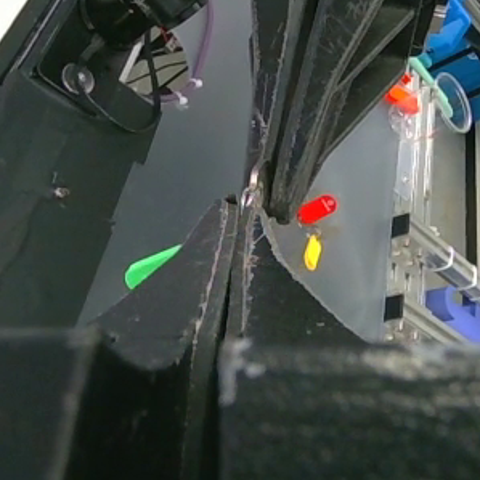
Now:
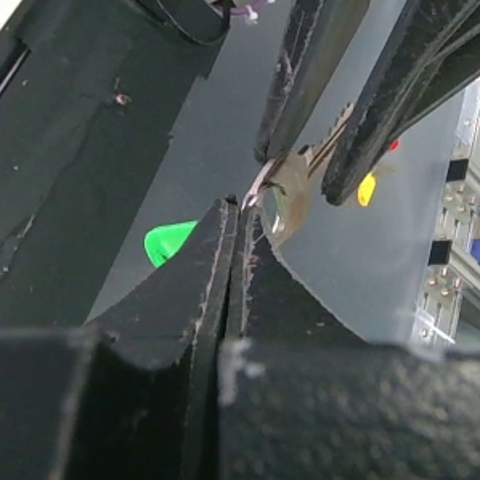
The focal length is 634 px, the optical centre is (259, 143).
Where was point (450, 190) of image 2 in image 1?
[396, 245]
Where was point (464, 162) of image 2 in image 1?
[406, 217]
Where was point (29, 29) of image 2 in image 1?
out of view
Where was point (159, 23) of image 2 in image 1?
[92, 117]
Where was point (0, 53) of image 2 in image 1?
out of view
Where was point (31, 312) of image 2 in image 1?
out of view
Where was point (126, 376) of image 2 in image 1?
on the gripper
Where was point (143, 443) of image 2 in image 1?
on the gripper
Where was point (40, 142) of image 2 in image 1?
out of view
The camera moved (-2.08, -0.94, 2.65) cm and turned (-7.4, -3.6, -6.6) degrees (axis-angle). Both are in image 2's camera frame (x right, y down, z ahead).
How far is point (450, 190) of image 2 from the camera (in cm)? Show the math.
Match in image 1: (396, 245)
Lens distortion: small
Corrected for the turn = (396, 245) rotated by (7.4, 3.6, 6.6) degrees = (428, 181)
Shift in x = 428 - 450 = -22 px
Pixels from centre = 428 - 259 = 169 px
Depth = (focal length × move right - pixels from centre × move ahead) / shift = (634 × (-2.08) - 169 × 2.65) / (-22) = (-1318.72 - 447.85) / (-22) = -1766.57 / (-22) = 80.3 cm
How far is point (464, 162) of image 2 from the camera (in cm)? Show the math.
Match in image 1: (406, 217)
Lens distortion: small
Corrected for the turn = (406, 217) rotated by (7.4, 3.6, 6.6) degrees = (442, 154)
Shift in x = 442 - 464 = -22 px
Pixels from centre = 442 - 259 = 183 px
Depth = (focal length × move right - pixels from centre × move ahead) / shift = (634 × (-2.08) - 183 × 2.65) / (-22) = (-1318.72 - 484.95) / (-22) = -1803.67 / (-22) = 82.0 cm
